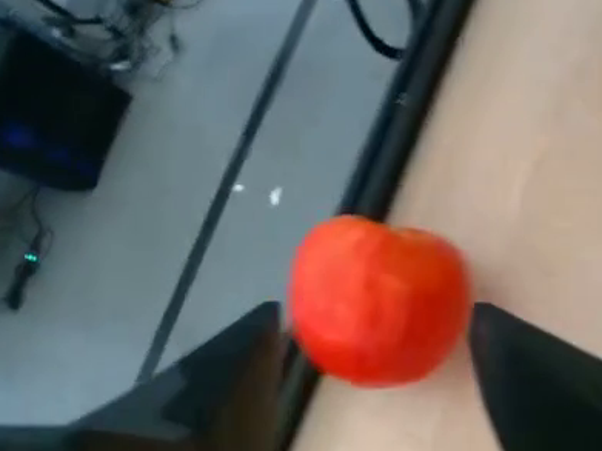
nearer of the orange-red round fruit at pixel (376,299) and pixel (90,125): orange-red round fruit at pixel (376,299)
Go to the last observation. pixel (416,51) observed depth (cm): 27
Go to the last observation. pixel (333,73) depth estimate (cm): 149
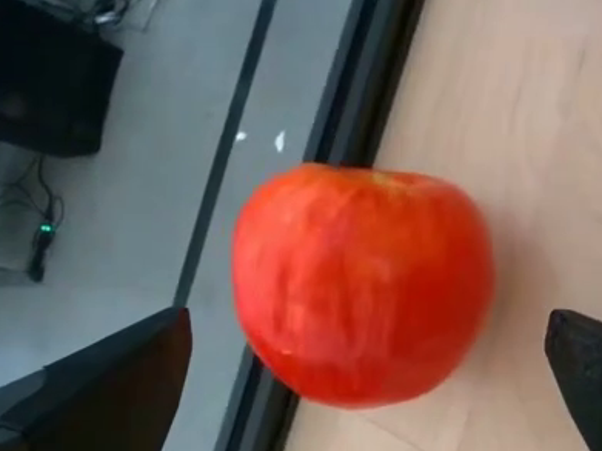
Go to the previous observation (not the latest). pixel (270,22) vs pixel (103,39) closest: pixel (270,22)
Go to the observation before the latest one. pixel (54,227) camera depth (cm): 214
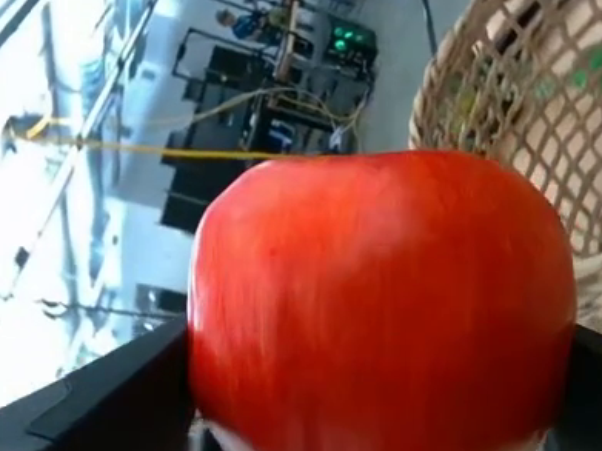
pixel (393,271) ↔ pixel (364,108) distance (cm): 473
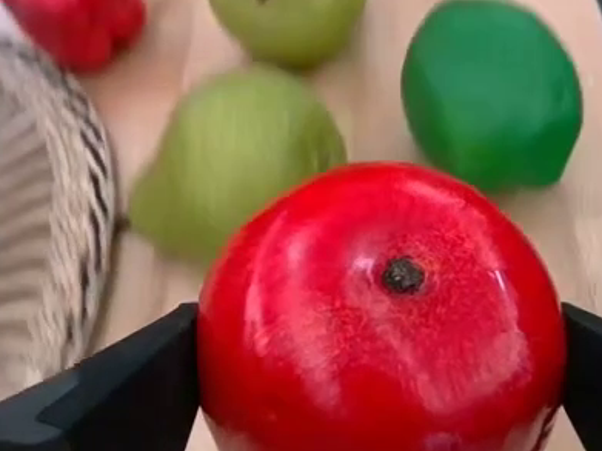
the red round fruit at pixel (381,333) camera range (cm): 8
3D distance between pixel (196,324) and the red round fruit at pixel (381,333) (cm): 4
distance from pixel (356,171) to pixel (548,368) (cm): 5
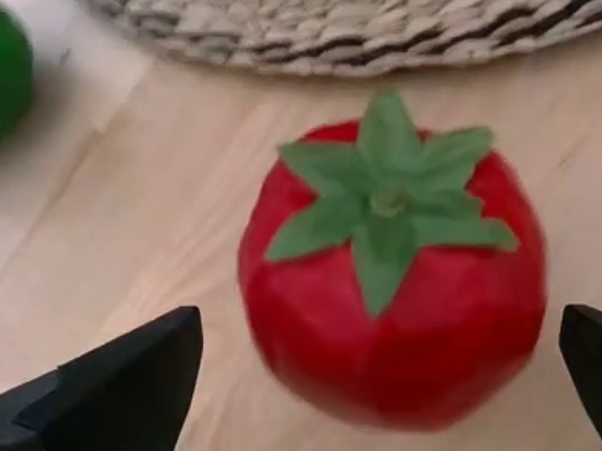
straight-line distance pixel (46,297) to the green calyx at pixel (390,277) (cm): 14
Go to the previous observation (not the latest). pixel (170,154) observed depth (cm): 18
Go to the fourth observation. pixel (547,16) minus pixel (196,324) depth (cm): 17
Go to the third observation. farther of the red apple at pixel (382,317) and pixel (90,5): pixel (90,5)
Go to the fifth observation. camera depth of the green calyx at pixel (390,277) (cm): 8
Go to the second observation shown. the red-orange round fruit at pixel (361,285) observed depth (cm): 11
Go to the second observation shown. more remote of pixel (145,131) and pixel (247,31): pixel (145,131)
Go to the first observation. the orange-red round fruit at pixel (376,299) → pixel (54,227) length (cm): 224
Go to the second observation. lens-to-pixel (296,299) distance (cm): 12
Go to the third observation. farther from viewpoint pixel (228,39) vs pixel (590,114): pixel (228,39)
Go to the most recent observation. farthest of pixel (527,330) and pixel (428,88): pixel (428,88)
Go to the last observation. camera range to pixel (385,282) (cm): 8
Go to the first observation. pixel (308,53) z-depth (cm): 158
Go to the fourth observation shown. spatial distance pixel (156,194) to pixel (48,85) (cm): 15
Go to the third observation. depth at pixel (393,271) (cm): 7
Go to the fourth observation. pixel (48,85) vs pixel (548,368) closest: pixel (548,368)
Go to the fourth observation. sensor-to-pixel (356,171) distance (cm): 10
